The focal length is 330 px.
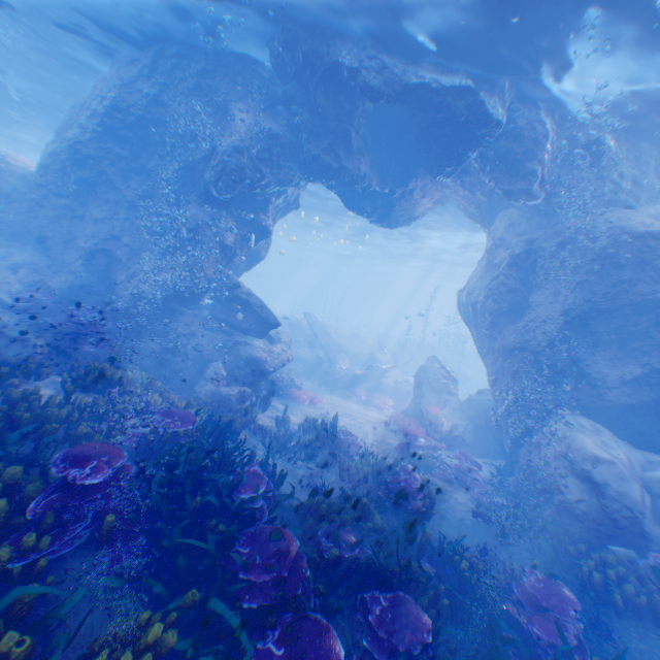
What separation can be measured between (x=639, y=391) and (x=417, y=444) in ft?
23.2

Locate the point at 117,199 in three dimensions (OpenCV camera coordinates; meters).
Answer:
(-8.39, -5.14, 13.01)

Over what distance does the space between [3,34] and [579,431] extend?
2516 cm

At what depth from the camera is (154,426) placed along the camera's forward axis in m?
6.85

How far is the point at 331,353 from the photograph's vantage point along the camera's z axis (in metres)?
25.4

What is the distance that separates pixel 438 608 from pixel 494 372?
900cm

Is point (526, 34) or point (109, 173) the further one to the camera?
point (109, 173)

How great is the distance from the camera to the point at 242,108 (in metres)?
11.4

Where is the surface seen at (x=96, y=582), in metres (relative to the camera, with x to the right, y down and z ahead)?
(-2.64, 2.85, 3.72)

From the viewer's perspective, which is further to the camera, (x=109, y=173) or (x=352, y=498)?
(x=109, y=173)

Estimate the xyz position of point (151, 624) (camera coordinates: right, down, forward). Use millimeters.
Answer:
(-1924, 3166, 3549)

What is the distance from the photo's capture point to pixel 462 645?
5785 millimetres

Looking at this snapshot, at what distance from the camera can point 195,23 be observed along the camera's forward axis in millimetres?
10195

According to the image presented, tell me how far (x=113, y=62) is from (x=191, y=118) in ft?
14.2

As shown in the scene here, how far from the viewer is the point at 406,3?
26.6ft

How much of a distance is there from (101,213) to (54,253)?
10.1ft

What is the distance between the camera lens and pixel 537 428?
11.2 meters

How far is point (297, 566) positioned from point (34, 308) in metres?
12.5

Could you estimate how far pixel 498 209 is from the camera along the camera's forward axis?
46.3 ft

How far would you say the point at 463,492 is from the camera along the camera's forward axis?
35.6 ft

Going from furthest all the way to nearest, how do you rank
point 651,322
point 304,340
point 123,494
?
1. point 304,340
2. point 651,322
3. point 123,494

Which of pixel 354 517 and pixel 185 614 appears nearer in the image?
pixel 185 614

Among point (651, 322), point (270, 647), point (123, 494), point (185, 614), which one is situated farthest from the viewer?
point (651, 322)
